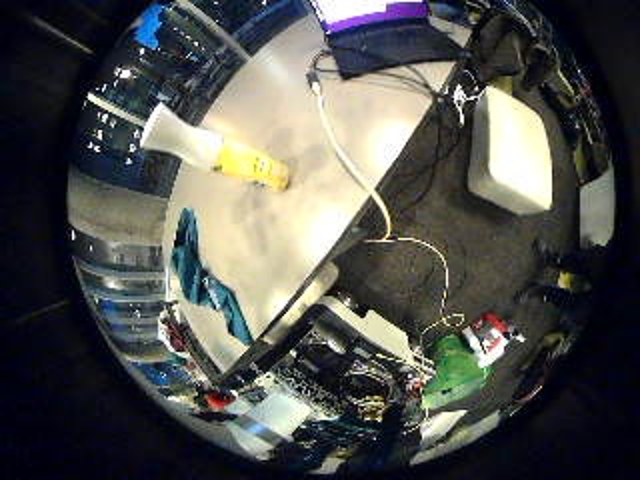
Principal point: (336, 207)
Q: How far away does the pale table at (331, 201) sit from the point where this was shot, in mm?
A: 257 millimetres
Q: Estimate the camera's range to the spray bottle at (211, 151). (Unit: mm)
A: 145 millimetres
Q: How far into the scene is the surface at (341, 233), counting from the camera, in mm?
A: 243 millimetres
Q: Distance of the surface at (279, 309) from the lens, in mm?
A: 254 millimetres
